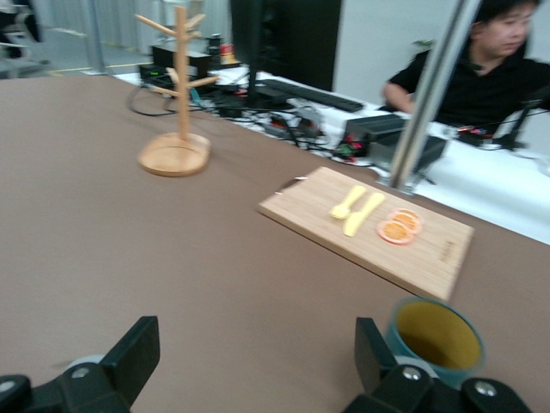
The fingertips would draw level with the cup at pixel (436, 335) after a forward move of 176 millimetres.
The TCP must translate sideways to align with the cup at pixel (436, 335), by 177 millimetres right.
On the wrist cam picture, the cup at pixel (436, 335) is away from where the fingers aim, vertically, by 85 millimetres down.
